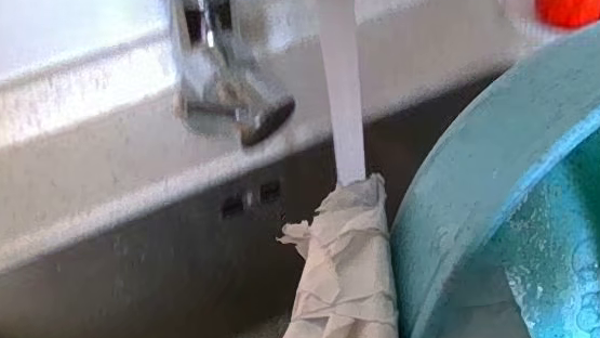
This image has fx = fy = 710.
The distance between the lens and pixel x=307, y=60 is 562 mm.
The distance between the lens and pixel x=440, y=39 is 578 mm.
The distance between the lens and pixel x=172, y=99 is 538 mm.
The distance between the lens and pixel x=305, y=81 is 545 mm.
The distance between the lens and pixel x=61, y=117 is 514 mm.
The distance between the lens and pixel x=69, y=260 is 474 mm.
